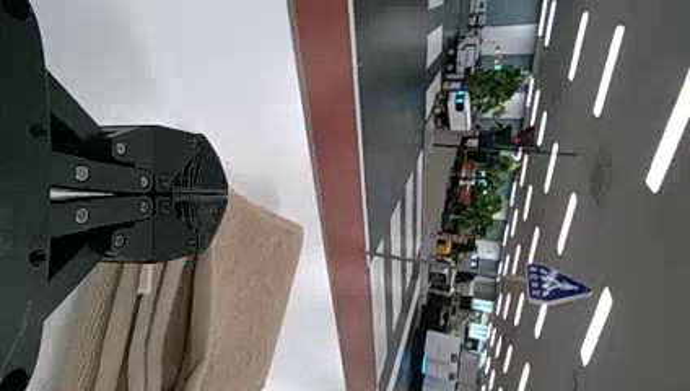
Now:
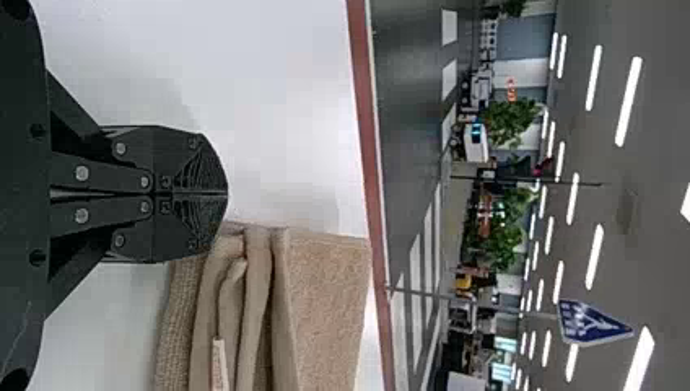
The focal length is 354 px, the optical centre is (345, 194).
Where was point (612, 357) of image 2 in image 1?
[576, 316]
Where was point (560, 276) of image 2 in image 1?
[535, 242]
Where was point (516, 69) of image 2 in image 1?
[505, 35]
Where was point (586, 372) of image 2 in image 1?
[552, 330]
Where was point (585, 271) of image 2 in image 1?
[557, 237]
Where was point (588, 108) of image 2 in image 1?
[570, 77]
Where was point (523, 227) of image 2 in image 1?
[504, 194]
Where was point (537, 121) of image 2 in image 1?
[522, 89]
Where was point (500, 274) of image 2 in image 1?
[479, 240]
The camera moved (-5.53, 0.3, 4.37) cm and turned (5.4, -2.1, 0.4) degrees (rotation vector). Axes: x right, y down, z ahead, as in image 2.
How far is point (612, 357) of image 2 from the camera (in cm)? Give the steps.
Match in image 1: (576, 316)
Lens distortion: small
Corrected for the turn = (576, 316) rotated by (-5.4, 2.1, -0.4) degrees = (606, 357)
Shift in x = 606 − 612 = -6 px, too small to triangulate
Depth ≈ 468.4 cm
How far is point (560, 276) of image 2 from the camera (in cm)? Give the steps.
Match in image 1: (535, 242)
Lens distortion: small
Corrected for the turn = (535, 242) rotated by (-5.4, 2.1, -0.4) degrees = (556, 276)
Shift in x = 556 − 560 = -4 px, too small to triangulate
Depth ≈ 719.9 cm
